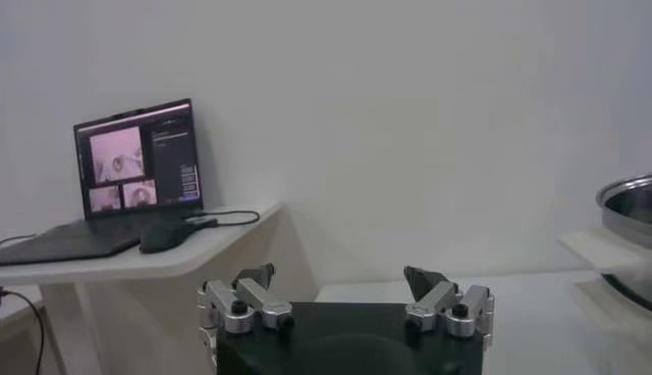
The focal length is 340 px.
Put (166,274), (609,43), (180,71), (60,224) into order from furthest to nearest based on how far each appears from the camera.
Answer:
(60,224)
(180,71)
(609,43)
(166,274)

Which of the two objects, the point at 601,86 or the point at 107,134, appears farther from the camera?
the point at 107,134

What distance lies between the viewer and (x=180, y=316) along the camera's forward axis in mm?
886

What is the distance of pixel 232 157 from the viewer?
778 millimetres

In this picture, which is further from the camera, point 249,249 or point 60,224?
point 60,224

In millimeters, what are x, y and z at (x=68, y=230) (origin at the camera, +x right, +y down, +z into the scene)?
(-603, 97, 773)

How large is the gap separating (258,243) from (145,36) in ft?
1.841

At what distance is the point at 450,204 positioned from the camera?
66.5cm

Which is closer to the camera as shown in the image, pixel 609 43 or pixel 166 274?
pixel 166 274

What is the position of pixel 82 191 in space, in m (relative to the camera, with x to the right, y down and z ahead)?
(-0.643, 0.005, 0.869)

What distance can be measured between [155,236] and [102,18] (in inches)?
25.25

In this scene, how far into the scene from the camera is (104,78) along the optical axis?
840mm

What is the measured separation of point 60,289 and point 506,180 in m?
1.097

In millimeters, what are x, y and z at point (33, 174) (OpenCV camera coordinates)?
(-843, -41, 948)

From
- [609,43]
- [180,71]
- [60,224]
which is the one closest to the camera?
[609,43]

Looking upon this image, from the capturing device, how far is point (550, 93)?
595mm

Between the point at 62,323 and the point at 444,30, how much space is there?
1153mm

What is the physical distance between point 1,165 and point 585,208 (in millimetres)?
1477

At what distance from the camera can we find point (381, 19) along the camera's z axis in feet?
2.133

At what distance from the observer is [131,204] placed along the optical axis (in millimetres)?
818

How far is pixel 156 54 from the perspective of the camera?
0.791m

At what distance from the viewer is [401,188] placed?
686 mm

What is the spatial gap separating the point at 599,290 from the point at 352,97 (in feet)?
1.665
